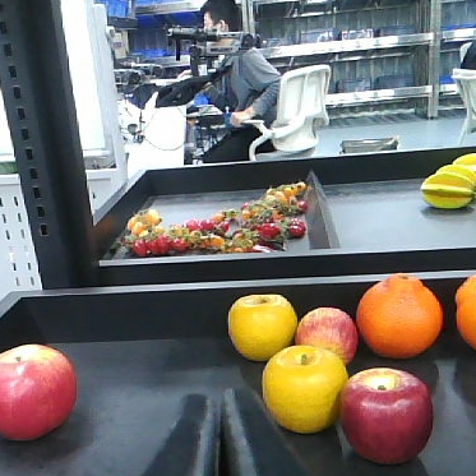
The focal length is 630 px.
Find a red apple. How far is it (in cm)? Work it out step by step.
Location: (327, 328)
Endpoints: (301, 320), (357, 342)
Apparent size = sqrt((357 - 301)^2 + (342 - 320)^2) = 60 px
Physical size: about 6.6 cm
Depth = focal length * physical size / apparent size = 630 * 6.6 / 60 = 69.3 cm
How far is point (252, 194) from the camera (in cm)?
155.0
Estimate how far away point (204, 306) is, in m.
0.820
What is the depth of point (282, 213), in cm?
134.3
